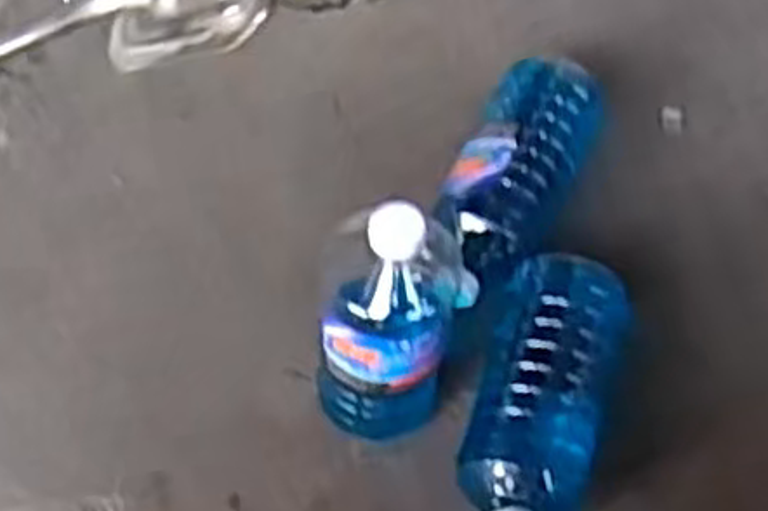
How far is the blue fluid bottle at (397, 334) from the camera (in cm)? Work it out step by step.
Endpoints: (409, 201), (370, 439)
Actual span ≈ 18.0 cm
Span in the image = √((409 − 370)² + (439 − 201)²) = 241 px
Focal length ≈ 1200 px
Depth = focal length × actual span / span in the image = 1200 × 18.0 / 241 = 89.6 cm
